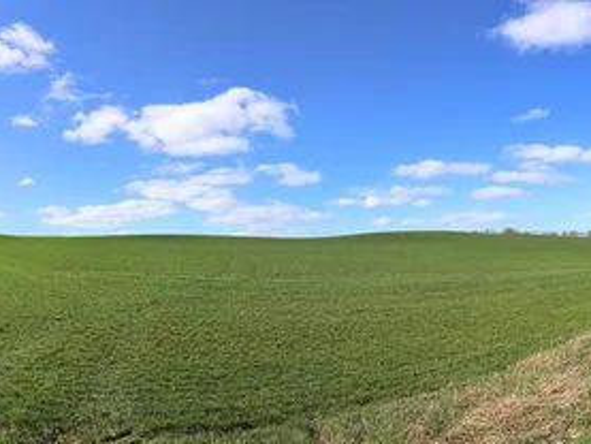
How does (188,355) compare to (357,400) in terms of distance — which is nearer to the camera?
(357,400)

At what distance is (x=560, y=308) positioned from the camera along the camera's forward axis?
102 feet

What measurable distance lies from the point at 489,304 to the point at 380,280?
14.4m

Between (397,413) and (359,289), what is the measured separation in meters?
27.9

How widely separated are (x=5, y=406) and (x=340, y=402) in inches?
332

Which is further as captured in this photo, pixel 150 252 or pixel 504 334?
pixel 150 252

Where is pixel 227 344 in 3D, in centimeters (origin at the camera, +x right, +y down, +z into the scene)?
(-241, 440, 2431)

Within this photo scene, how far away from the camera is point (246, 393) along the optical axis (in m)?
17.7

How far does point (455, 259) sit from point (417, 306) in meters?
38.6

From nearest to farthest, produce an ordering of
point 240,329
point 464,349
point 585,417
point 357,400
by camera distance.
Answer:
point 585,417 → point 357,400 → point 464,349 → point 240,329

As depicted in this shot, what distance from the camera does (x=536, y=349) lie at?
21.3 metres

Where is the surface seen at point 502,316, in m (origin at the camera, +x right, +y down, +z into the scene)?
(9.03, 4.13, 28.82)

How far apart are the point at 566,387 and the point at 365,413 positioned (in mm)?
4722

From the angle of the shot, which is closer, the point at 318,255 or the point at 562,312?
the point at 562,312

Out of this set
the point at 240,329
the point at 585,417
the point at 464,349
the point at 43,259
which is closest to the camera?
the point at 585,417

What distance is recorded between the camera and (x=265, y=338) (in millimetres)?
25345

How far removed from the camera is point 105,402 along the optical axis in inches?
689

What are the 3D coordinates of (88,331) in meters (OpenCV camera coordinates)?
(-8.14, 4.35, 27.08)

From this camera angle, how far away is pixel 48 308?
108 feet

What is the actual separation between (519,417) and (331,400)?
6967mm

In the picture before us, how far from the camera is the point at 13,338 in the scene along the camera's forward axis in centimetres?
2609

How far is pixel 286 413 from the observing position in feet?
51.9

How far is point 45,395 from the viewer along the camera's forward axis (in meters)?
18.2
